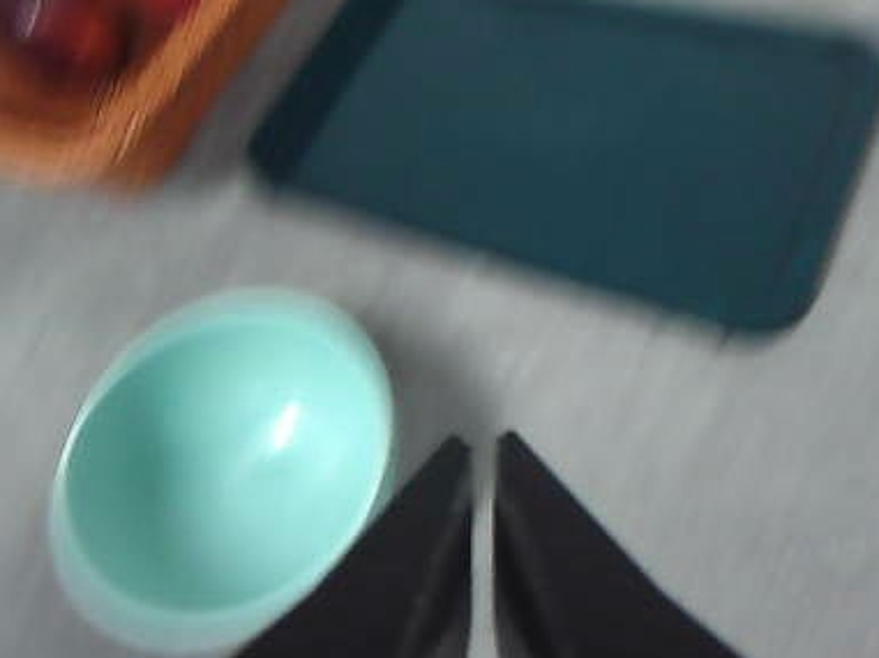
Input: Please say if the bowl near <224, 458> is on the left or right of the tool.
1) left
2) right
Output: 1) left
Input: How far does the camera sit from the bowl near <224, 458>?
1) 413 mm
2) 657 mm
Output: 1) 413 mm
Input: whats the distance gripper tips -> the dark teal tray near <660, 153>
1) 340 mm
2) 216 mm
3) 536 mm
4) 137 mm
Output: 1) 340 mm
